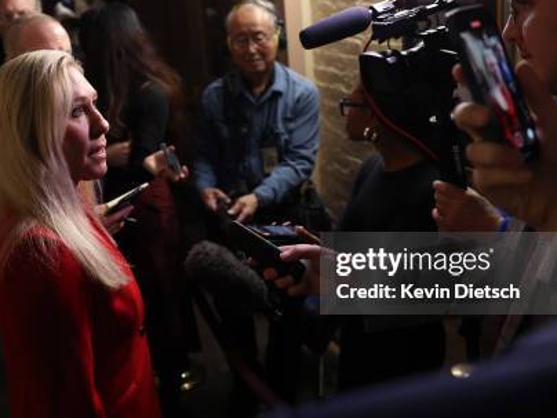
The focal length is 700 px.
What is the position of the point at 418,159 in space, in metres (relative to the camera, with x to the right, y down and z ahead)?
(0.36, -0.13, 1.80)

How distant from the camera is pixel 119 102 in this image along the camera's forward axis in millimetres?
2721

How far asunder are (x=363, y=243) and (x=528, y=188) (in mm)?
1073

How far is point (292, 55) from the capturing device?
3.55m

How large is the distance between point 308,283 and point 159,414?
1.68 ft

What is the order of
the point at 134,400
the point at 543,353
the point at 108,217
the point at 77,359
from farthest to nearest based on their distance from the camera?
the point at 108,217 > the point at 134,400 > the point at 77,359 > the point at 543,353

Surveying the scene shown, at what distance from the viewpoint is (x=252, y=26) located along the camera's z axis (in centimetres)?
287

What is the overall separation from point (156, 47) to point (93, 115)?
1.46m

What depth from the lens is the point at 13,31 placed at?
98.3 inches

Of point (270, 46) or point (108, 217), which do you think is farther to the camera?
point (270, 46)

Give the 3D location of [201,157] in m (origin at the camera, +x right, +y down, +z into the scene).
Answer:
(-0.33, -0.22, 3.01)

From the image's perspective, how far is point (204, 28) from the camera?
4.50 m

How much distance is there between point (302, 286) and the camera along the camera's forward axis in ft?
5.47

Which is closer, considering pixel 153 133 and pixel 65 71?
pixel 65 71

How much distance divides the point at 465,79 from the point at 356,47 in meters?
2.56

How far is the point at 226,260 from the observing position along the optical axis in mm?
2211

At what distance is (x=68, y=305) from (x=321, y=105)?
251cm

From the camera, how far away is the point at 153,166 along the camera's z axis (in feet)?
8.76

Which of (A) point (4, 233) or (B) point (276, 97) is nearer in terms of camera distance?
(A) point (4, 233)

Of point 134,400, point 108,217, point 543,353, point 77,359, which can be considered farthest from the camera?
point 108,217

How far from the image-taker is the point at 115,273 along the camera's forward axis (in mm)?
1439

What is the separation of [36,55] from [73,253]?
419 mm

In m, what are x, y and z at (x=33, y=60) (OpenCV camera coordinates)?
(-0.50, -0.31, 1.39)
